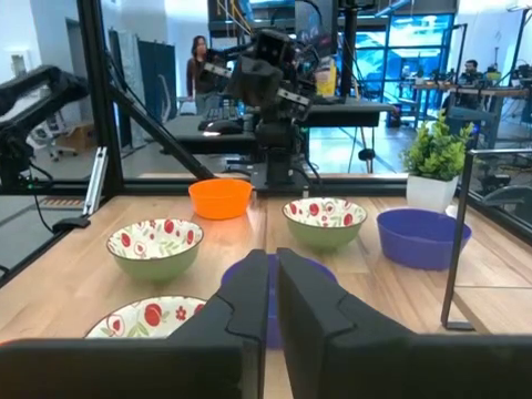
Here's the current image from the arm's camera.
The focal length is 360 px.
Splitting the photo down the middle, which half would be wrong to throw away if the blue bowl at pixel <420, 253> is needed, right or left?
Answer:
right
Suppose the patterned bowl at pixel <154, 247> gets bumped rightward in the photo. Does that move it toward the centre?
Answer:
yes
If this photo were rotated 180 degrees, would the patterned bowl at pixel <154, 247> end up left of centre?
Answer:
no
